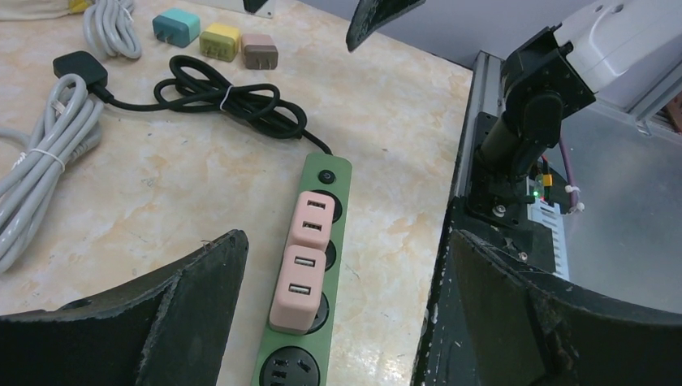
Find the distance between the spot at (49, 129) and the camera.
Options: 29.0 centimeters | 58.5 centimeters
29.0 centimeters
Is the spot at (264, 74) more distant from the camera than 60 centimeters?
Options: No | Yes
No
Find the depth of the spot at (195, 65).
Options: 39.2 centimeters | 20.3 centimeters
39.2 centimeters
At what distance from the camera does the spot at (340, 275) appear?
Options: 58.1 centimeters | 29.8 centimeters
29.8 centimeters
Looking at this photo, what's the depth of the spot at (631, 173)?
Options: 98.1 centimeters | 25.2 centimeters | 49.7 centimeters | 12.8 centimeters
49.7 centimeters
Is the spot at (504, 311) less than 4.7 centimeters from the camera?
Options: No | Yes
No
